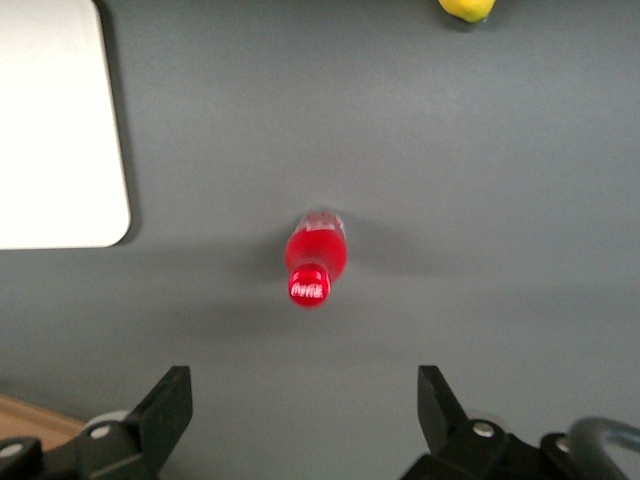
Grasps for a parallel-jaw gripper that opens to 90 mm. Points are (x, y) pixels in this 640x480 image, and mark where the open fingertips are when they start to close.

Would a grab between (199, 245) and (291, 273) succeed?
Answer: No

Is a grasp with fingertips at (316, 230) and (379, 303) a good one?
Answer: No

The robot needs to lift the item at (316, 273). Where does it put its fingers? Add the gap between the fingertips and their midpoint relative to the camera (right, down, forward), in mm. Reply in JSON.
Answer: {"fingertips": [[266, 254], [359, 277]], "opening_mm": 68, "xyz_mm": [-8, 18, 275]}

